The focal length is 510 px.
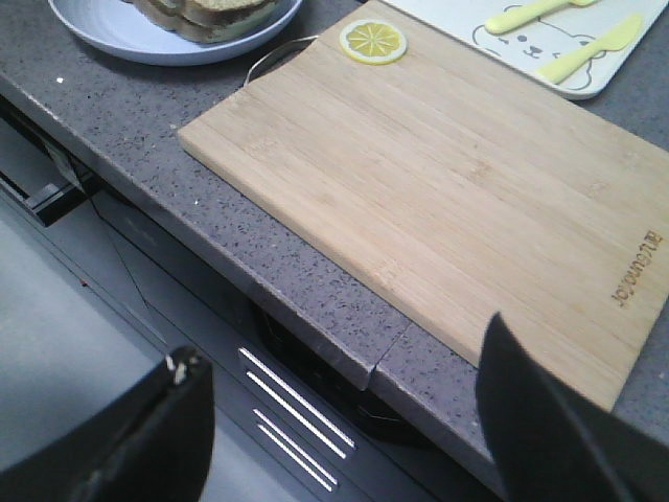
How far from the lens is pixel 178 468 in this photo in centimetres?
9.5

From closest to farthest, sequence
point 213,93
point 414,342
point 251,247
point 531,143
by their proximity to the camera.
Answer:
1. point 414,342
2. point 251,247
3. point 531,143
4. point 213,93

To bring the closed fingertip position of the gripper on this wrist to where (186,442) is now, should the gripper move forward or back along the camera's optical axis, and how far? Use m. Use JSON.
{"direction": "back", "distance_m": 0.017}

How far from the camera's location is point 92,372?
110.5 cm

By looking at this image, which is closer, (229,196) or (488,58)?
(229,196)

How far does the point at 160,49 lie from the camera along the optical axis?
0.44 meters

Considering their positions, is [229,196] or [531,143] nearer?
[229,196]

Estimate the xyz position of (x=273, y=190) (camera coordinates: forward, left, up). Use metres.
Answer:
(0.350, 0.040, 0.033)

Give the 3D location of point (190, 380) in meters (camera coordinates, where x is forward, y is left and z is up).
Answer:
(0.101, 0.027, -0.027)

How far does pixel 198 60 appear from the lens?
1.373 ft

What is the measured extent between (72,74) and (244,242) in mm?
220

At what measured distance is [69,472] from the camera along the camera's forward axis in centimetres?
6.8

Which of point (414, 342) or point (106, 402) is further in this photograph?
point (106, 402)

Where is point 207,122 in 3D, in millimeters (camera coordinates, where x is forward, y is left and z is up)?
(381, 91, 86)

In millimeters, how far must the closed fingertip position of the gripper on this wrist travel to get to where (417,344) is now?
205

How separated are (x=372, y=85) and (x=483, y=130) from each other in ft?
0.31

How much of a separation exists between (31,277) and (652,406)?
128.1 cm

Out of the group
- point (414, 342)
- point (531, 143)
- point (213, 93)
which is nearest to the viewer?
point (414, 342)

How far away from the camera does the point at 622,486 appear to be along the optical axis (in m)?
0.06

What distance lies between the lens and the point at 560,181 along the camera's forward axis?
0.37m

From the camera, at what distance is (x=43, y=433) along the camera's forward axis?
3.382ft

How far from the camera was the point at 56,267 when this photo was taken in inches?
48.85

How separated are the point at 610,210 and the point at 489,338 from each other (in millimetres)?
299

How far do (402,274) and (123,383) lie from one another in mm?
957

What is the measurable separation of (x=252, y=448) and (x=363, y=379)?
32.46 inches

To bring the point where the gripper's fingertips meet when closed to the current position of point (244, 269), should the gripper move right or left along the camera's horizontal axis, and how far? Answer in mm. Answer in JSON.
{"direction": "left", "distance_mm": 60}

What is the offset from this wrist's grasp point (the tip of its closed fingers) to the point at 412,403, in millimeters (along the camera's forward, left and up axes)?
(183, -44, -63)
